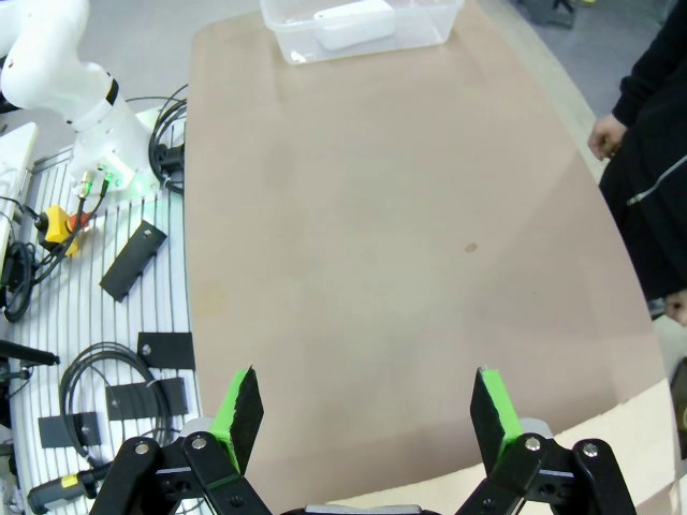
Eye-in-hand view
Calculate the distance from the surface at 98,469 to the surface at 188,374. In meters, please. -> 0.239 meters
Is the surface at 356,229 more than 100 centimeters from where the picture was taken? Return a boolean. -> false
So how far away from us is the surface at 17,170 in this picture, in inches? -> 26.2 inches
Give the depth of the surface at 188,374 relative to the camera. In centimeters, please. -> 56.2 centimeters
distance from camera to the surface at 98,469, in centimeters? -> 48.5 centimeters
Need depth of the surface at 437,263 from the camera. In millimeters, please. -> 460 millimeters
